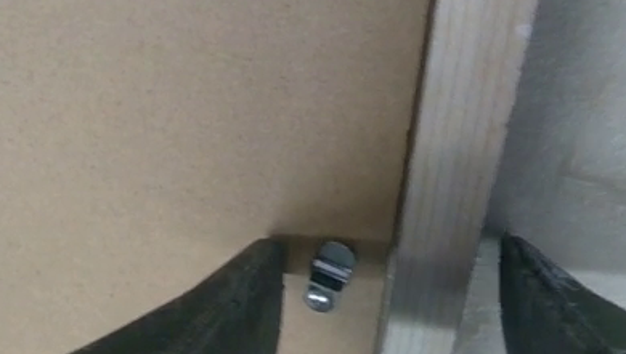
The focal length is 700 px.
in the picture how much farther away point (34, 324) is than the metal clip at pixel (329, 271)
4.6 cm
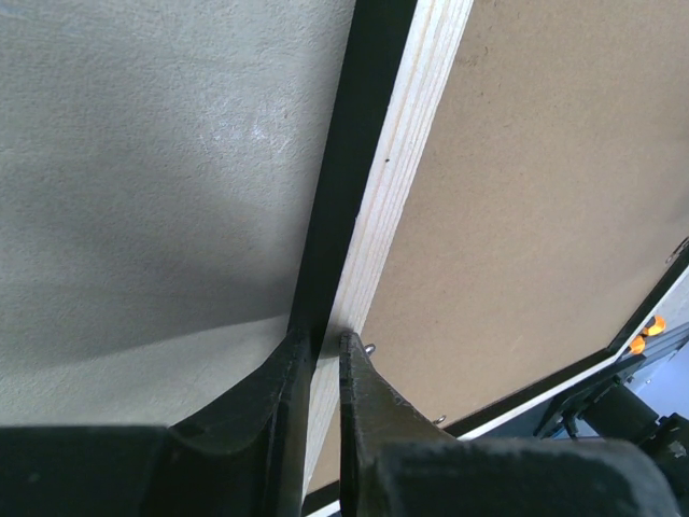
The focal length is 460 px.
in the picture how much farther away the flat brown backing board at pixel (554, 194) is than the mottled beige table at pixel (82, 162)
10.0 cm
